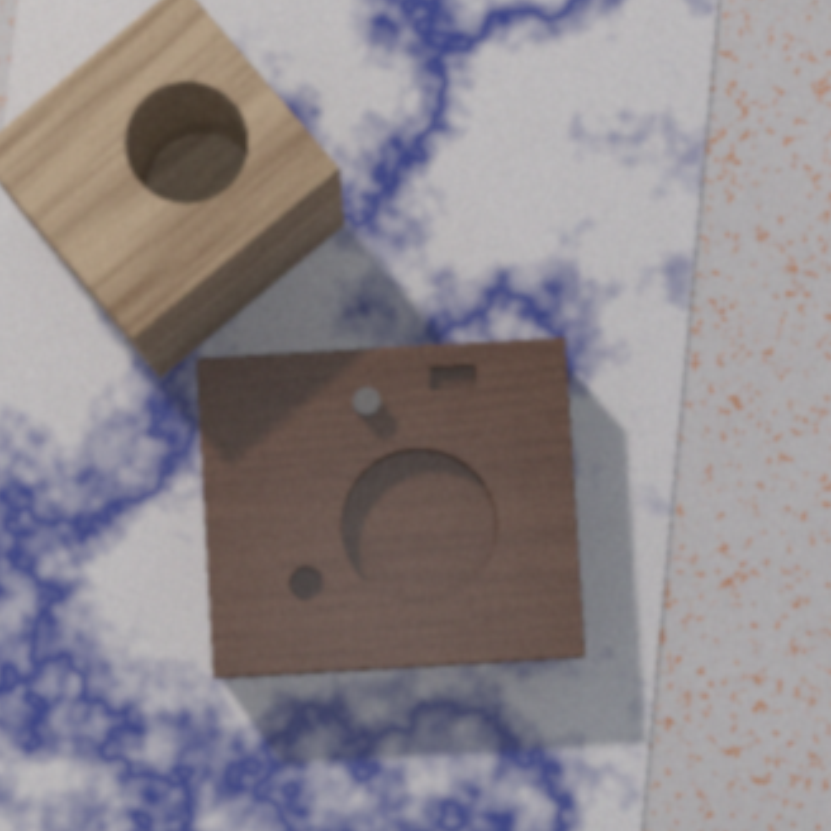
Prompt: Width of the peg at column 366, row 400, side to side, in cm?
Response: 0.8cm

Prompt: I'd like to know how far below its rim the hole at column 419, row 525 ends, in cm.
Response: 0.9cm

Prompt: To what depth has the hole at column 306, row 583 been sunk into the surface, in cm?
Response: 0.9cm

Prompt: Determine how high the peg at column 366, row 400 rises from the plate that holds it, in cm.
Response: 0.9cm

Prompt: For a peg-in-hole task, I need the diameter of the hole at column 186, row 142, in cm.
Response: 3.6cm

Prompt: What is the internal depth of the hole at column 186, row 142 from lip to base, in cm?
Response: 5.8cm

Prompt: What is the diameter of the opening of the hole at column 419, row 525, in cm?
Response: 4.8cm

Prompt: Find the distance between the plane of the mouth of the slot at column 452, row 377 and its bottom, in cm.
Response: 0.5cm

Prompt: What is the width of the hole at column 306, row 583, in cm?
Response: 1.1cm

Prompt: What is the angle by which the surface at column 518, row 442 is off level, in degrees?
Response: 0°

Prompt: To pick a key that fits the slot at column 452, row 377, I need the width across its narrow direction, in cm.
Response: 0.7cm

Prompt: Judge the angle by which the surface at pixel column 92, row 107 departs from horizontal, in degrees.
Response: 0°

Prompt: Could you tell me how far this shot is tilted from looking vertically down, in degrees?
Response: 8°

